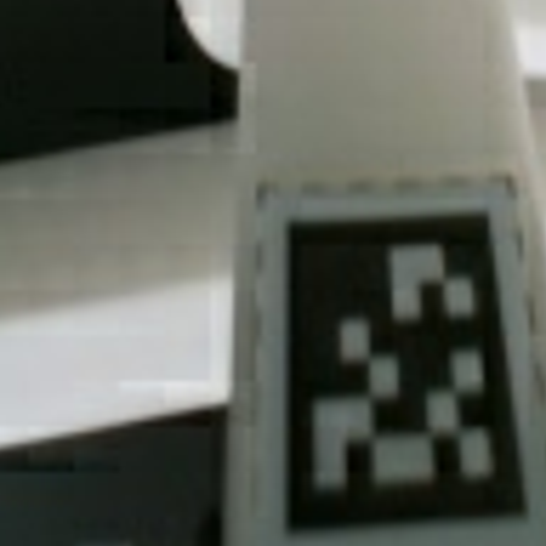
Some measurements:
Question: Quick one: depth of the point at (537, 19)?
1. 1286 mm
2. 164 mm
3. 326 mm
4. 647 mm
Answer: 2

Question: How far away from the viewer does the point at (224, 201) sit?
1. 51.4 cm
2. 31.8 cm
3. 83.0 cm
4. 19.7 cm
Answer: 4

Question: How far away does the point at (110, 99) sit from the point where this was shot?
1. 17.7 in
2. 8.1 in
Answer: 2

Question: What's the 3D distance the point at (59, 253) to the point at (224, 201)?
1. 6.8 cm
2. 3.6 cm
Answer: 2

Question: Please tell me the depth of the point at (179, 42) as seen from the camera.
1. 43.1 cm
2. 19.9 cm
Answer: 2

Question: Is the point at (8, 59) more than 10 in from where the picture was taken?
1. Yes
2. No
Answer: 2

